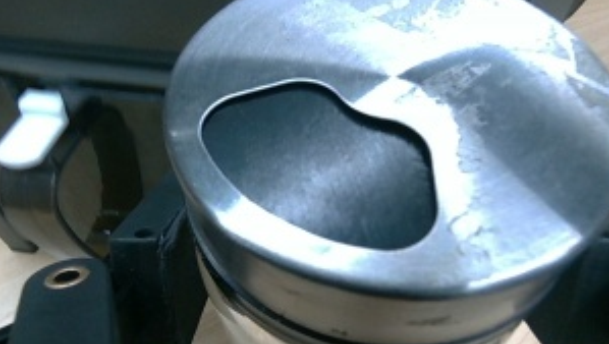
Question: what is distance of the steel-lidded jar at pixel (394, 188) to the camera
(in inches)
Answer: Looks like 2.4 in.

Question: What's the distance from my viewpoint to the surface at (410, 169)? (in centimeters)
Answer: Approximately 6.2 cm.

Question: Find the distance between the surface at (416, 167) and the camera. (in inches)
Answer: Its depth is about 2.4 in.

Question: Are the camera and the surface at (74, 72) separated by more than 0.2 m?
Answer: no

